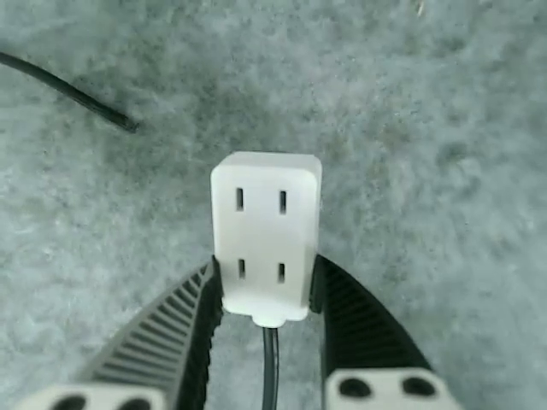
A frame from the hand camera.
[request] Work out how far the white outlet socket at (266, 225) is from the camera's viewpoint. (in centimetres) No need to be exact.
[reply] It's about 11 cm away.
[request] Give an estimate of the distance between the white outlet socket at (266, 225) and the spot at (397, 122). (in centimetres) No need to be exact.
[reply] About 6 cm apart.
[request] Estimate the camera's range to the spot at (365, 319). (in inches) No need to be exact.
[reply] Depth: 4 in.
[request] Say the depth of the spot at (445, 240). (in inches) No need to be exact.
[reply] It's 6 in away.
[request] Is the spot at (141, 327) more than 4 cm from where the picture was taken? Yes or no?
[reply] Yes.
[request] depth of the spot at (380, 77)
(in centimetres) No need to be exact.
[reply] Estimated at 12 cm.
